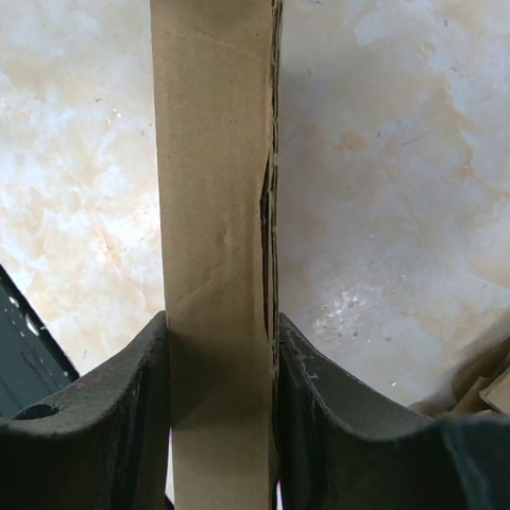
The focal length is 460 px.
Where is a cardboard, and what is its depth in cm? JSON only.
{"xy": [216, 36], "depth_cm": 10.5}
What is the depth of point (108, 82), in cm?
25.0
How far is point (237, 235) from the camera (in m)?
0.12
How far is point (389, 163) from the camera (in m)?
0.24
